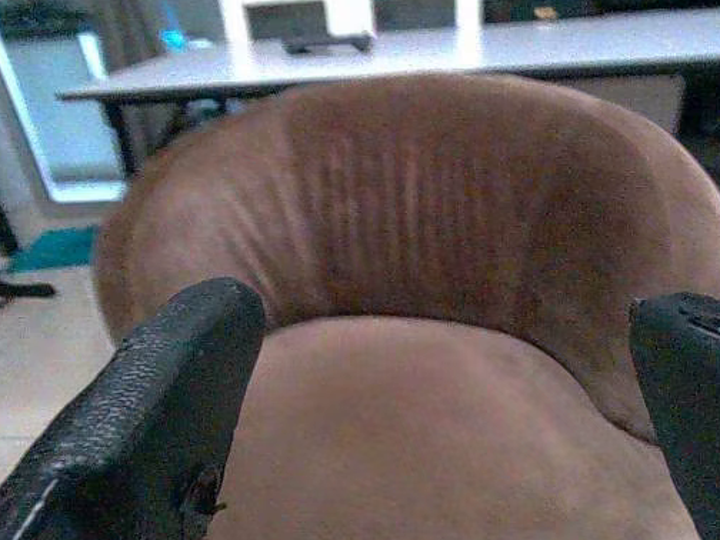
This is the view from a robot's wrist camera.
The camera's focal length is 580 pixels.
depth of pixel (486, 100): 83.5 cm
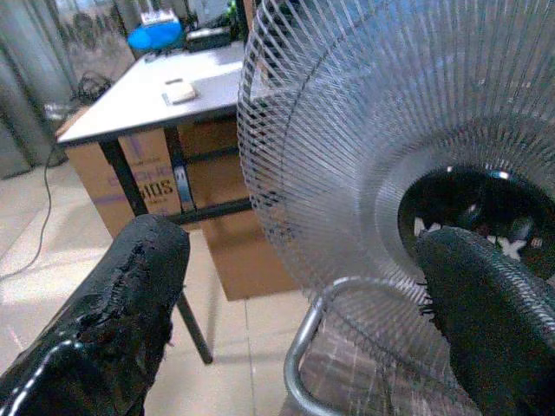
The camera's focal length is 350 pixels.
depth of pixel (358, 94): 21.2 cm
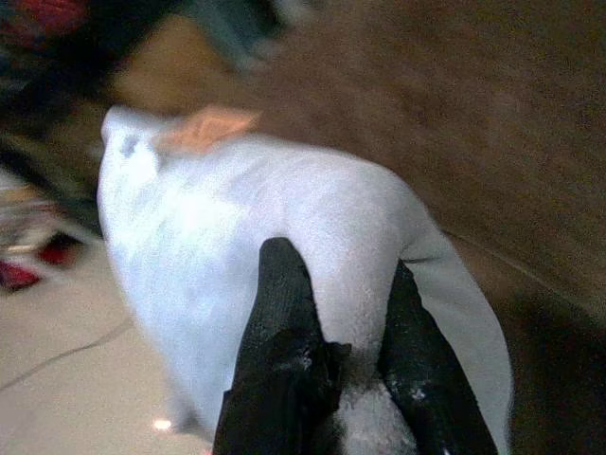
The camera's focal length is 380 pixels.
depth of pixel (466, 297): 11.4 cm
